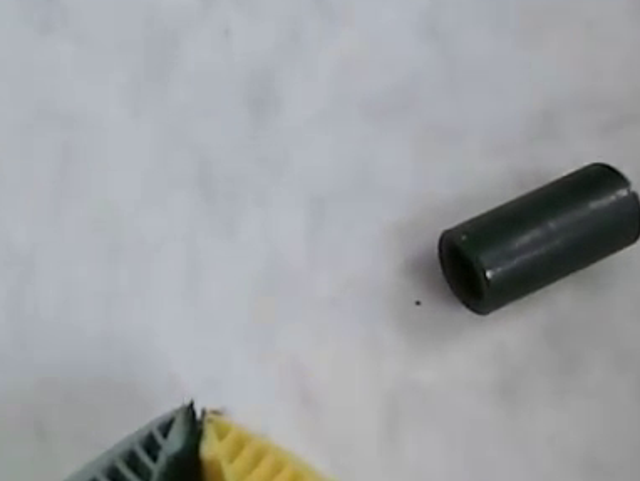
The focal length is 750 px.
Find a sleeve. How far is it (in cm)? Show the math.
Position in the image: (543, 240)
Endpoints: (446, 282), (635, 192)
Size in the image = √((635 - 446)² + (282 - 192)²) = 209 px
Real size ≈ 3.9 cm
Distance from the camera = focal length × real size / size in the image = 750 × 3.9 / 209 = 14.0 cm
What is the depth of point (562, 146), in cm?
16.0
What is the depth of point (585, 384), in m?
0.152
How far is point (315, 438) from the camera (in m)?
0.148
